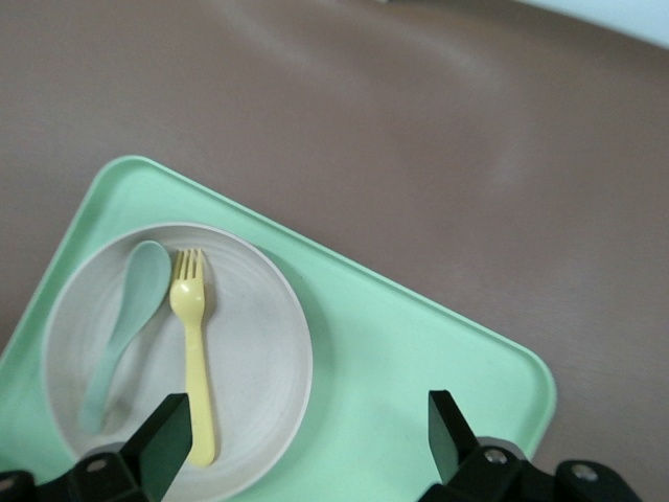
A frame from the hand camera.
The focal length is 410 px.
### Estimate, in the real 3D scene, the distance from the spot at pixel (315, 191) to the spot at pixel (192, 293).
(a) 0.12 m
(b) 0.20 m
a

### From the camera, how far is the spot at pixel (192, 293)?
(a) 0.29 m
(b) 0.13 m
a

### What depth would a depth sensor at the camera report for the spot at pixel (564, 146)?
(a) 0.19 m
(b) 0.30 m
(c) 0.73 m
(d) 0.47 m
b

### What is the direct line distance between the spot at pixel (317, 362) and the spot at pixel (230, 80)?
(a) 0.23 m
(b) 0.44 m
a

